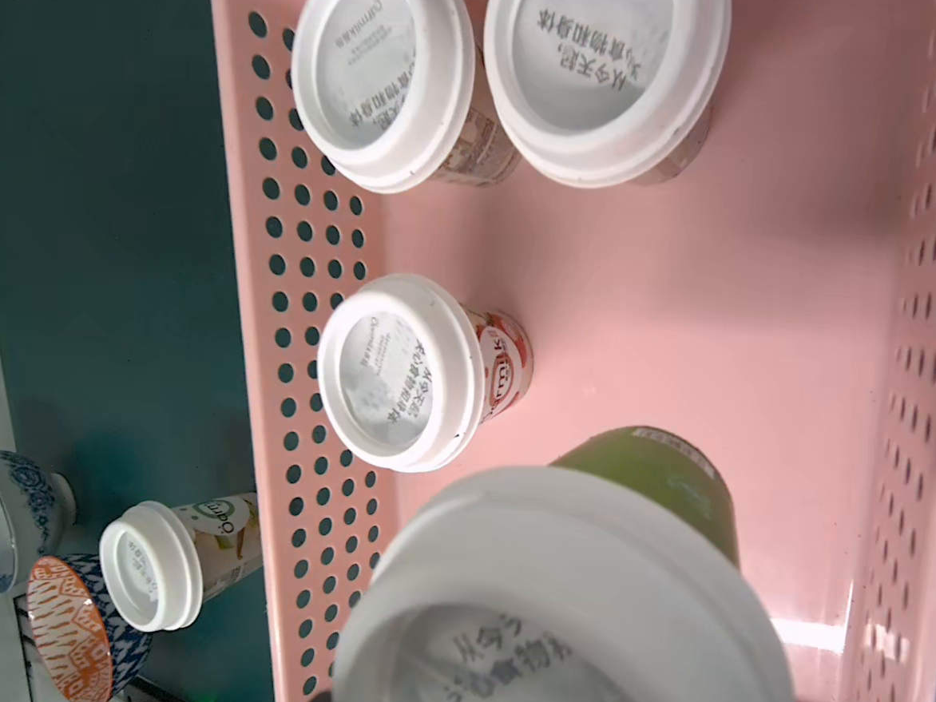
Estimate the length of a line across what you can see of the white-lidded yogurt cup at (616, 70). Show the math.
True span ≈ 7.0 cm
Endpoints: (489, 70), (720, 70)
Span in the image = 720 − 489 = 231 px
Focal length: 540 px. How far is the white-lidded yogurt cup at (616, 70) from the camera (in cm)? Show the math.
Distance = focal length × true span ÷ span in the image = 540 × 7.0 ÷ 231 = 16.4 cm
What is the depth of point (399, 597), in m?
0.08
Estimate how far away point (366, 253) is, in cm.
26.6
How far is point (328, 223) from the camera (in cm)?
24.4
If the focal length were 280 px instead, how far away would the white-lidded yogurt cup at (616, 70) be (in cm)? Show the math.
Distance = focal length × true span ÷ span in the image = 280 × 7.0 ÷ 231 = 8.5 cm
